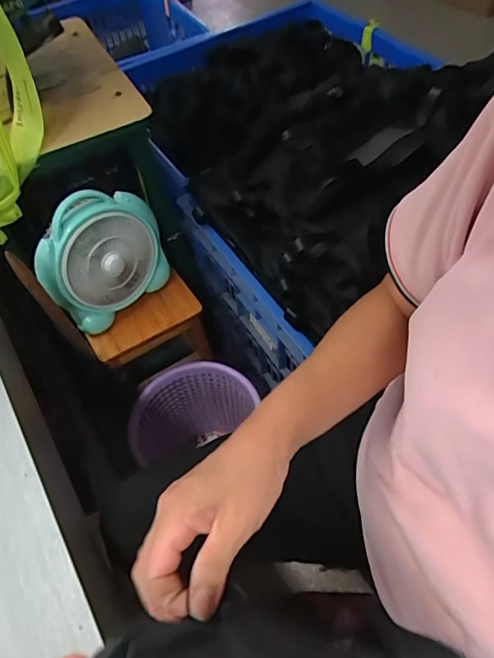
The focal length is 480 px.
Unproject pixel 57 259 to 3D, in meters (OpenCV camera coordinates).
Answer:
(-0.321, -0.118, 0.816)

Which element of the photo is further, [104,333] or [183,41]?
[183,41]

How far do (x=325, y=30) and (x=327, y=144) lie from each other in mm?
927

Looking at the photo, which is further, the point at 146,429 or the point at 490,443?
the point at 146,429

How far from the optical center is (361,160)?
81.1 centimetres

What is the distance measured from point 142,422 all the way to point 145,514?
0.494 metres

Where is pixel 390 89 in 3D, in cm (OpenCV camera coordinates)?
(24.9, -41.6, 83.7)

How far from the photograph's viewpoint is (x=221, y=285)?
114.9 centimetres

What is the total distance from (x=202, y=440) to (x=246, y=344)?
0.879 ft

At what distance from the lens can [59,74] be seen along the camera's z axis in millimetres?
906

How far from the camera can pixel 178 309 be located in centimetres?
95.2

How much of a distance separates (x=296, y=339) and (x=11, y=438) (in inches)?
19.09

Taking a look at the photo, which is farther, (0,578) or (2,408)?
(2,408)

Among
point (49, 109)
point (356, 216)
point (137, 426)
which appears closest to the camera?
point (356, 216)

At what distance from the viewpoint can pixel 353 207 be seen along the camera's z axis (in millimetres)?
759

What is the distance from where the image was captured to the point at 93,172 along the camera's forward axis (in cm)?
151.0

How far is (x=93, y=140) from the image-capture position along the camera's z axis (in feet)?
2.593

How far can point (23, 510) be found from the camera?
451 mm

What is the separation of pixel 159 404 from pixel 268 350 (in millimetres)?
263

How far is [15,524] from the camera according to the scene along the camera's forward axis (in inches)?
17.50

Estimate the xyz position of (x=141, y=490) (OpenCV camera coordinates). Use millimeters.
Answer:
(-120, 184, 547)

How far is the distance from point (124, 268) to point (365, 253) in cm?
44.6

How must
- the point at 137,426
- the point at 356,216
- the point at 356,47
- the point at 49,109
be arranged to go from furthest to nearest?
1. the point at 356,47
2. the point at 137,426
3. the point at 49,109
4. the point at 356,216
